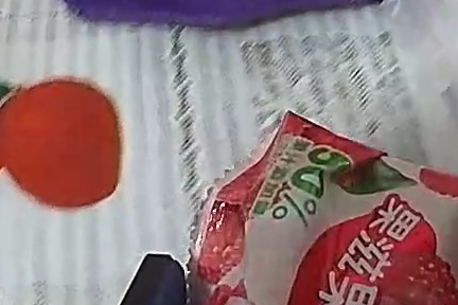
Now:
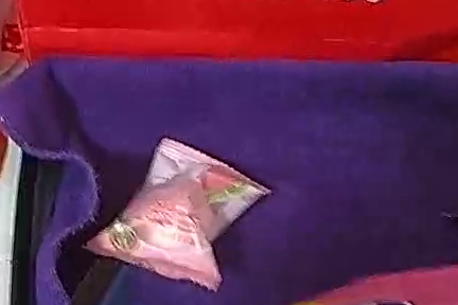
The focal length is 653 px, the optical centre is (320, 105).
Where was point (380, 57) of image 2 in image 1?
out of view
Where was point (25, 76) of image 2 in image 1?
out of view
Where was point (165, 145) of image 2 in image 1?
out of view
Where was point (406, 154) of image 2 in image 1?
out of view
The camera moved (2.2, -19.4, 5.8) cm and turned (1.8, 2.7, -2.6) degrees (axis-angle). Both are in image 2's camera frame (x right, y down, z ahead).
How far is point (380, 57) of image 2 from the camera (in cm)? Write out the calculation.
In image 1: out of view, so can't triangulate
Estimated depth ≈ 31.6 cm
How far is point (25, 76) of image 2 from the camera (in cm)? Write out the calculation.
In image 1: out of view, so can't triangulate
Estimated depth ≈ 26.1 cm
